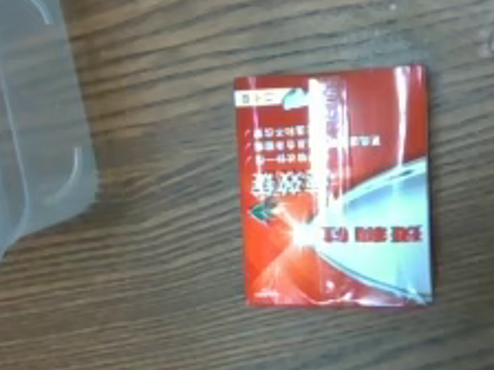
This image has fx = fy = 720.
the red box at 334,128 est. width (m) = 0.067
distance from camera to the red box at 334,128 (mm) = 259
